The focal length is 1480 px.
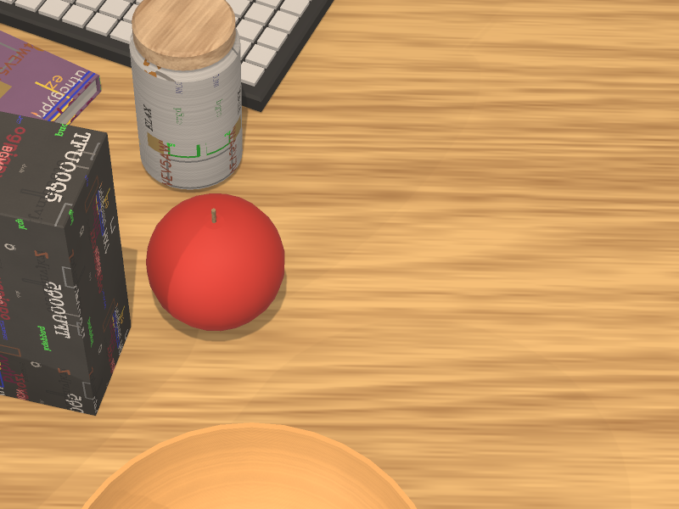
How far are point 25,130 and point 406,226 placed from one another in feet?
0.937

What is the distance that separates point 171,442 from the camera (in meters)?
0.794

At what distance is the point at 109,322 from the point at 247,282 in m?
0.082

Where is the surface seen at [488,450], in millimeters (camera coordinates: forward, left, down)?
(855, -86, 113)

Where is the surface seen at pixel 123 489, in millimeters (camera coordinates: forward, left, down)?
(786, 115, 125)

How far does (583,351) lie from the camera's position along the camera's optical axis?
35.45 inches

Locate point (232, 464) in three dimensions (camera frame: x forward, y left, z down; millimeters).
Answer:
(811, 59, 115)

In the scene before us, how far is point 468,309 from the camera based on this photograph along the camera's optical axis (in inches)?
36.10

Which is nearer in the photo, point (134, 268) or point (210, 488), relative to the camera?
point (210, 488)

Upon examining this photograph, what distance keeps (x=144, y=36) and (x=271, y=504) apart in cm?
28.5

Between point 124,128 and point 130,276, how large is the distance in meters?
0.127

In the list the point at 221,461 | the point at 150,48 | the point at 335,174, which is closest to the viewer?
the point at 221,461

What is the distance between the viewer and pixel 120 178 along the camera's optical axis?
972 mm

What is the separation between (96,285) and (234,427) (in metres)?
0.107

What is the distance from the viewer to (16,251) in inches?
29.46

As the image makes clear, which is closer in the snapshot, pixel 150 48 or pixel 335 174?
pixel 150 48

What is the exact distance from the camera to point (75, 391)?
0.842 metres

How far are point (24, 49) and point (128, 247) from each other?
0.591ft

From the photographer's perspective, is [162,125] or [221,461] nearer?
[221,461]

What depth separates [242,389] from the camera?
87.4 cm

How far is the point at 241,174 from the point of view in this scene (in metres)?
0.979

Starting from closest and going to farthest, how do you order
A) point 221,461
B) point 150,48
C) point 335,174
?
point 221,461 < point 150,48 < point 335,174

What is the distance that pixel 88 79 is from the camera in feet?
3.295
